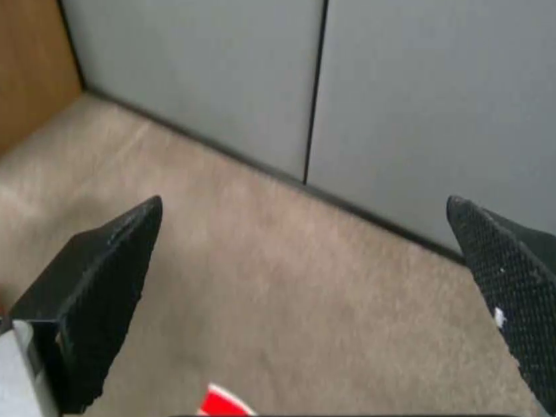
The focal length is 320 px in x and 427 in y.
- Could you estimate how far the spot at pixel (476,21) is from the camera (cm)? Round it. Just the number.
= 37
- Give me the difference in range between the spot at pixel (101,14) and the spot at pixel (251,20), the first being farther. (in cm) Round it. Just the number.
= 12
- Work out how far the spot at pixel (401,180) is from the camera's viewpoint. (in cm) Round it. Just the number.
= 54
- How far from the camera would you say the spot at pixel (255,214) is (cm)? Round it. Just the number.
= 60
- i need the depth for the spot at pixel (529,111)
(in cm) Round it. Just the number.
= 40
- Quick one: depth of the spot at pixel (239,107) (cm)? Round it. Just the number.
= 60
